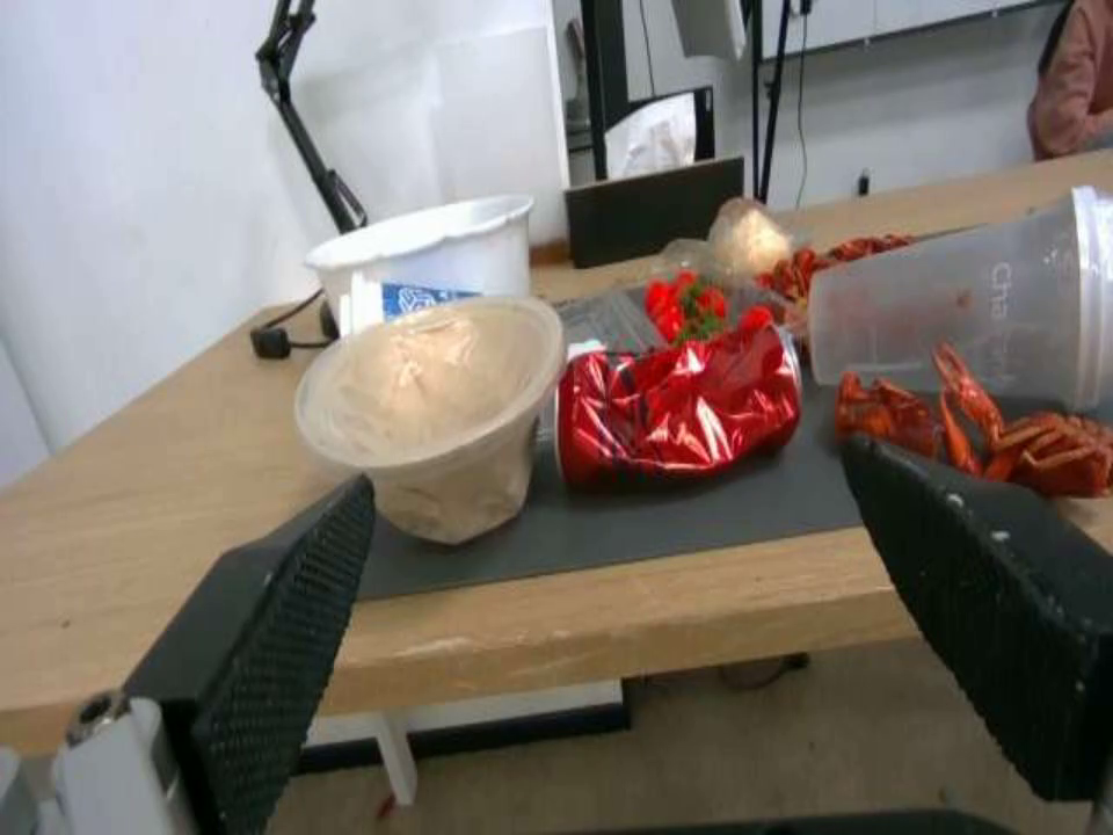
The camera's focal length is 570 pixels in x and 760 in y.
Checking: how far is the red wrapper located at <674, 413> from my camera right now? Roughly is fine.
Looks like 30 cm.

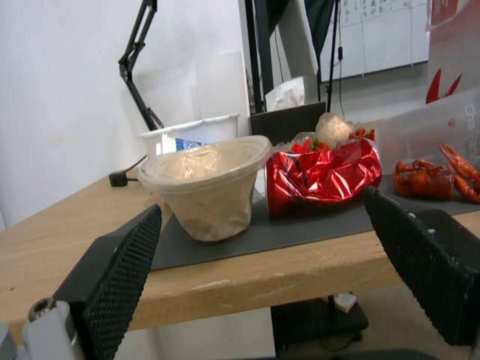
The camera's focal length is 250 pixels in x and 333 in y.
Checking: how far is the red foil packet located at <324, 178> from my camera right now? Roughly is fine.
Looks like 27 cm.

